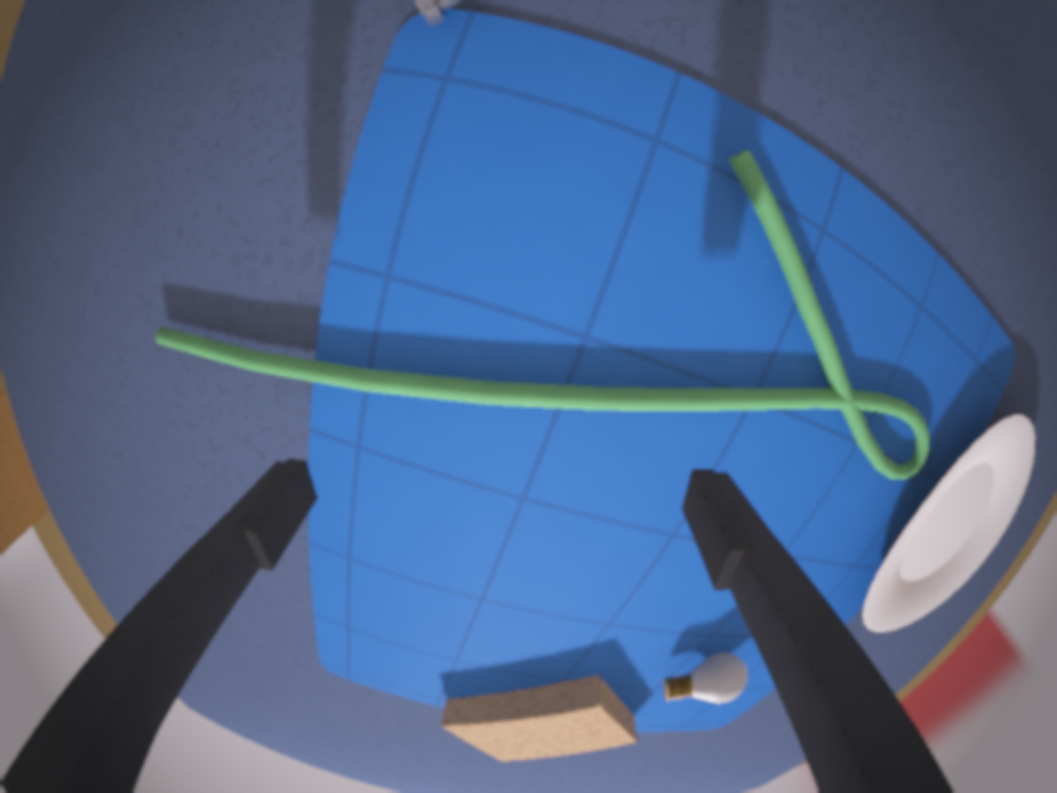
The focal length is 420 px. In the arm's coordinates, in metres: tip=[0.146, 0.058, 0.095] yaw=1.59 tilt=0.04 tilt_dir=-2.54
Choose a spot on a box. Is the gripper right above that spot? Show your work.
Box: pixel (543, 719)
Going straight down, the gripper lands at: (503, 431)
Offset right in the picture ≈ 0.018 m
Offset up in the picture ≈ -0.166 m
Picture right, in the arm's axes = (cos(yaw), sin(yaw)) = (cos(1.59), sin(1.59)) = (-0.019, 1.000)
Picture up, in the arm's axes = (-sin(yaw), cos(yaw)) = (-1.000, -0.019)
Move = offset right * picture right + offset up * picture up = 0.018 * (-0.019, 1.000) + (-0.166) * (-1.000, -0.019) = (0.166, 0.021) m
Goal = tip + move = (0.146, 0.058) + (0.166, 0.021) = (0.312, 0.079) m
Distance to move = sqrt(0.166^2 + 0.021^2) = 0.167 m
Lined up (within 0.02 m)? 0.167 >= 0.02, so no
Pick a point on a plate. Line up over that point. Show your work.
Plate: pixel (954, 527)
Going straight down, the gripper lands at: (503, 431)
Offset right in the picture ≈ 0.258 m
Offset up in the picture ≈ -0.065 m
Picture right, in the arm's axes = (cos(yaw), sin(yaw)) = (cos(1.59), sin(1.59)) = (-0.019, 1.000)
Picture up, in the arm's axes = (-sin(yaw), cos(yaw)) = (-1.000, -0.019)
Move = offset right * picture right + offset up * picture up = 0.258 * (-0.019, 1.000) + (-0.065) * (-1.000, -0.019) = (0.060, 0.259) m
Goal = tip + move = (0.146, 0.058) + (0.060, 0.259) = (0.206, 0.317) m
Distance to move = sqrt(0.060^2 + 0.259^2) = 0.266 m
Already lined up (within 0.02 m)? 0.266 >= 0.02, so no
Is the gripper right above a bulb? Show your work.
Bulb: pixel (709, 680)
Going straight down, the gripper lands at: (503, 431)
Offset right in the picture ≈ 0.099 m
Offset up in the picture ≈ -0.132 m
Picture right, in the arm's axes = (cos(yaw), sin(yaw)) = (cos(1.59), sin(1.59)) = (-0.019, 1.000)
Picture up, in the arm's axes = (-sin(yaw), cos(yaw)) = (-1.000, -0.019)
Move = offset right * picture right + offset up * picture up = 0.099 * (-0.019, 1.000) + (-0.132) * (-1.000, -0.019) = (0.130, 0.102) m
Goal = tip + move = (0.146, 0.058) + (0.130, 0.102) = (0.276, 0.160) m
Distance to move = sqrt(0.130^2 + 0.102^2) = 0.165 m
Lined up (within 0.02 m)? 0.165 >= 0.02, so no
